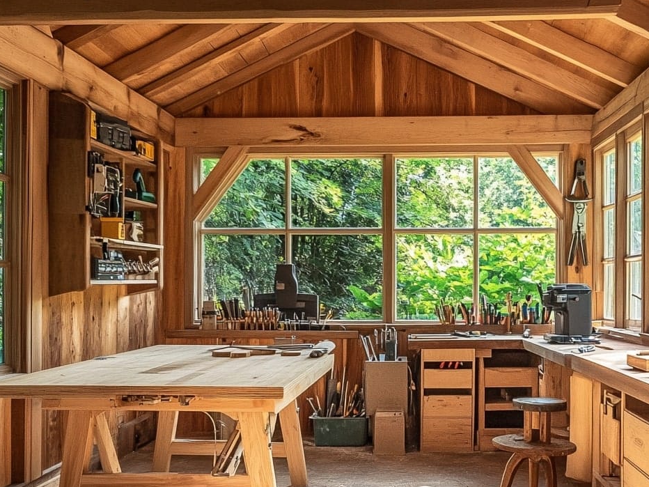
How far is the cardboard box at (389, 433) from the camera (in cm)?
572.3
